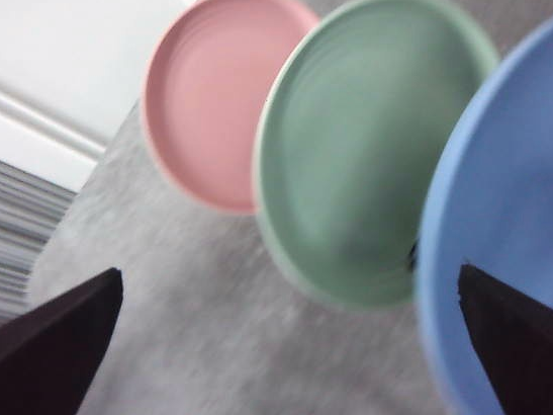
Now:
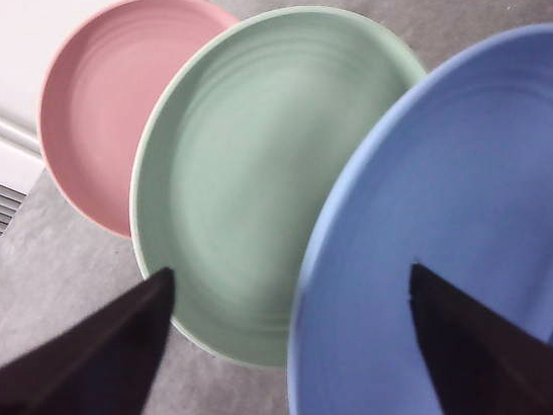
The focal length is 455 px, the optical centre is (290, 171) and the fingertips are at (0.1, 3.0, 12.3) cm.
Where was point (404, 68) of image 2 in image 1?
[476, 48]
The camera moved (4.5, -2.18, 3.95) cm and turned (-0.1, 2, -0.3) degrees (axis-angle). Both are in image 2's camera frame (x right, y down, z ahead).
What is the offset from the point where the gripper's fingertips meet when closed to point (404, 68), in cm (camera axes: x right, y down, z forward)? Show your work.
Same point in image 1: (476, 48)
Lens distortion: small
With the camera's turn undone = (476, 48) rotated by (0.1, -2, 0.3) degrees = (458, 50)
Parallax in x = 458 − 404 = 54 px
Pixels from centre = 458 − 290 = 168 px
Depth = (focal length × move right − pixels from centre × move ahead) ÷ parallax = (455 × 4.5 − 168 × 3.95) ÷ 54 = (2047.5 − 663.6) ÷ 54 = 1383.9 ÷ 54 = 25.6 cm
Right of the camera = (x − centre x) × depth ÷ focal length = (404 − 290) × 25.6 ÷ 455 = 6.4 cm
Down from the camera = (y − centre y) × depth ÷ focal length = (68 − 171) × 25.6 ÷ 455 = -5.8 cm
From the fingertips = (right, down, depth) − fingertips = (6.4, -5.8, 25.6) − (0.1, 3.0, 12.3) = (6.3, -8.8, 13.3) cm
Would closing now pinch that exact spot? no
